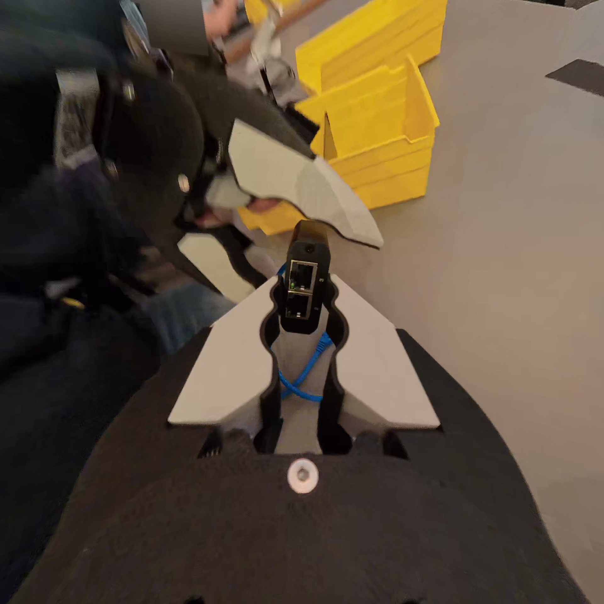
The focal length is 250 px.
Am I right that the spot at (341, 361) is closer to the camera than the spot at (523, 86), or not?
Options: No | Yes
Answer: Yes
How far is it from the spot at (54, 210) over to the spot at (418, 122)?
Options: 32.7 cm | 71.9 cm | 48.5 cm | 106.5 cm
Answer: 48.5 cm
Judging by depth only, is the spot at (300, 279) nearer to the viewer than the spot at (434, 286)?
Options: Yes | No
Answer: Yes
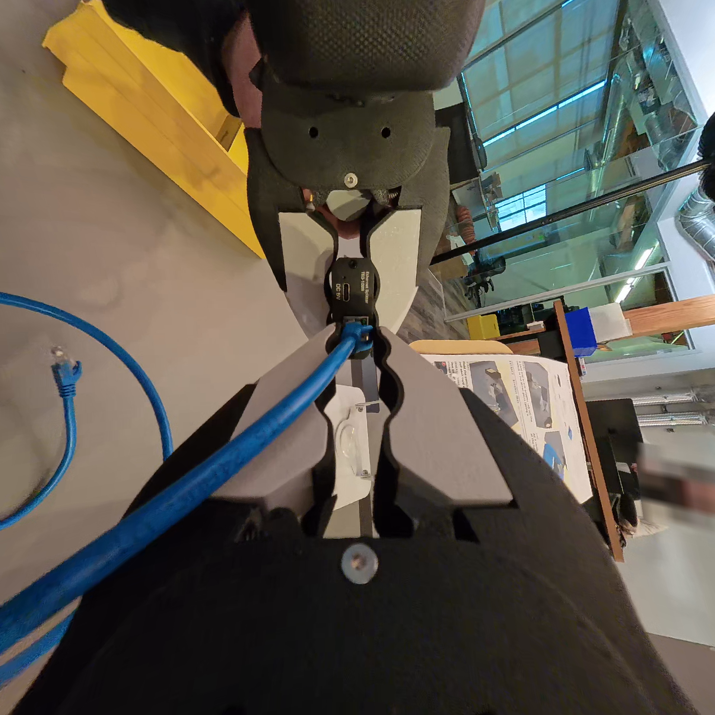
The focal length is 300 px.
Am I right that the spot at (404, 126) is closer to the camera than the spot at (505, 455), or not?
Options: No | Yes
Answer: No
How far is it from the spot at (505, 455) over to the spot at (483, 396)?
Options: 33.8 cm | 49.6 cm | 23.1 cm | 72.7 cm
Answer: 49.6 cm
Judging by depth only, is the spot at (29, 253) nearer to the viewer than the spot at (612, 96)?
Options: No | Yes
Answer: Yes
